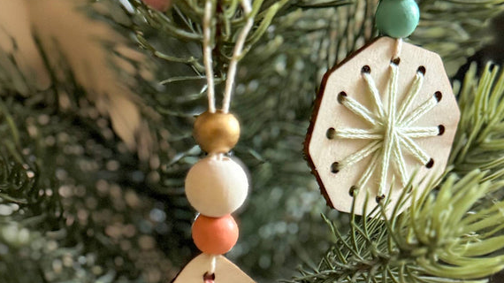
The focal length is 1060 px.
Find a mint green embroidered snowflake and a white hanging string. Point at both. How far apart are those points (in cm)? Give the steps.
Mint green embroidered snowflake: pixel (389, 131), depth ≈ 25.9 cm
White hanging string: pixel (231, 68), depth ≈ 23.4 cm
Gap across the image ≈ 4.1 cm
Depth gap = 25.9 − 23.4 = 2.5 cm
Straight-line distance = √(gap across the image² + depth gap²) = √(4.1² + 2.5²) = 4.8 cm
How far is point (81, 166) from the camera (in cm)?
33.9
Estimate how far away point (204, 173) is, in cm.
24.2
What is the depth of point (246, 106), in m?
0.309
